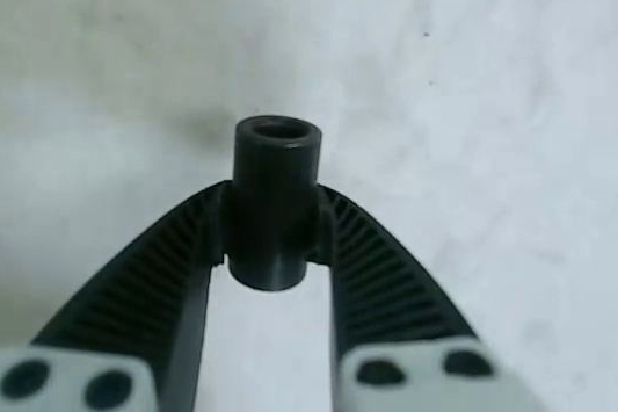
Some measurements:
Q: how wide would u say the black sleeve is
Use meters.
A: 0.021 m.
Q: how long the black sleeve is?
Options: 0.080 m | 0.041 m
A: 0.041 m
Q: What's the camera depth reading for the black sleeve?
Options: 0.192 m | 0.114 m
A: 0.114 m
